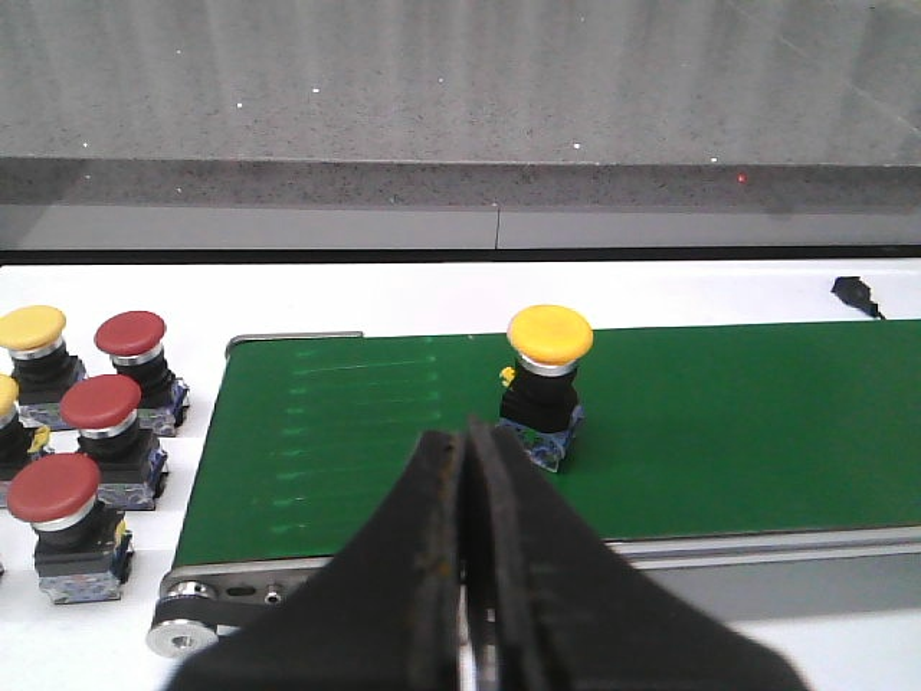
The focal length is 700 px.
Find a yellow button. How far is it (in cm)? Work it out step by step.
Position in the image: (551, 334)
Endpoints: (508, 335), (592, 335)
Size in the image = 592 - 508 = 84 px
Actual size ~ 3.7 cm
Distance = focal length * actual size / size in the image = 700 * 3.7 / 84 = 30.8 cm
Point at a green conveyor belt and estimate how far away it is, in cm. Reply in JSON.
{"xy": [724, 431], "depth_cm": 36.9}
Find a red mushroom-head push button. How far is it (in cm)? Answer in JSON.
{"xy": [104, 402], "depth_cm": 36.4}
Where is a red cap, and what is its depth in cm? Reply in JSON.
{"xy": [59, 482], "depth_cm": 32.2}
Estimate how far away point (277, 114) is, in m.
0.623
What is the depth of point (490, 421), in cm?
37.0
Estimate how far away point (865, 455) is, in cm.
35.8
